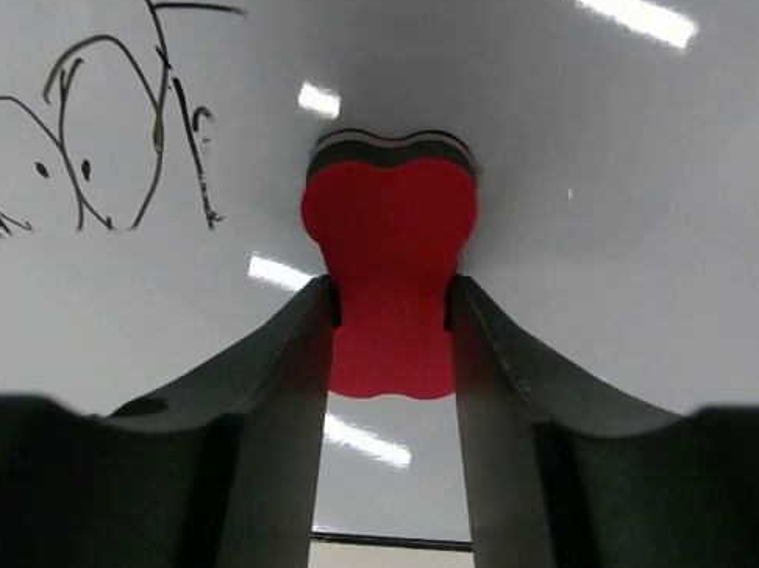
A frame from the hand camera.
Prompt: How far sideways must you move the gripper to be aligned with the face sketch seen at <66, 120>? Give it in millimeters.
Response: 81 mm left

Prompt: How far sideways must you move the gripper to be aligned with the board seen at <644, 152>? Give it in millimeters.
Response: 59 mm right

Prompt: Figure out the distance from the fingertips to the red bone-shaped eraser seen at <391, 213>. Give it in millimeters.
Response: Around 24 mm

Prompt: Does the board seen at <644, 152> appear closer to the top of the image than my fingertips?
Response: Yes

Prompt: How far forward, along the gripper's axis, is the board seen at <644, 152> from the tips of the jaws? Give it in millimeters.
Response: Around 20 mm

